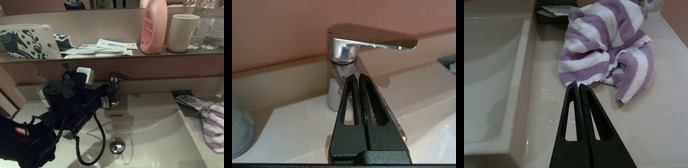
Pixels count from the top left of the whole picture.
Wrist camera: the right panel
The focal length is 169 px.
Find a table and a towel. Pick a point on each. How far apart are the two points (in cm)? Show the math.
Table: at (674, 110), depth ≈ 28.0 cm
Towel: at (606, 49), depth ≈ 31.5 cm
Difference across the image ≈ 15.4 cm
Depth difference = 31.5 - 28.0 = 3.5 cm
Distance = √(difference across the image² + depth difference²) = √(15.4² + 3.5²) = 15.8 cm
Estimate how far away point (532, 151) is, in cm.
24.7
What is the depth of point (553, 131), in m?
0.264
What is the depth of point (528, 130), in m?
0.266
